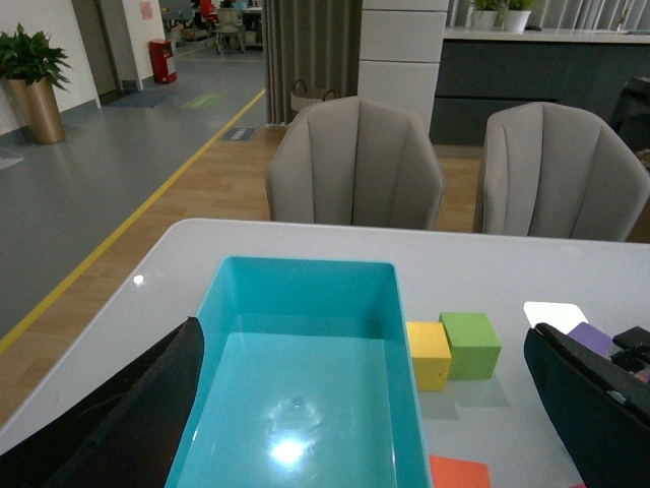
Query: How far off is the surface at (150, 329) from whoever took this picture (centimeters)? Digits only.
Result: 59.9
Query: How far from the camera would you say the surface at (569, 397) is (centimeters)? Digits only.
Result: 8.5
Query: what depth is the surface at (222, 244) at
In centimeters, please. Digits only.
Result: 82.8
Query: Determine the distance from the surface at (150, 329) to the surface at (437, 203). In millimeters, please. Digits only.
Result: 671
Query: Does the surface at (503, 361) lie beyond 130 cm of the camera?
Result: No.
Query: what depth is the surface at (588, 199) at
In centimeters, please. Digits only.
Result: 97.2
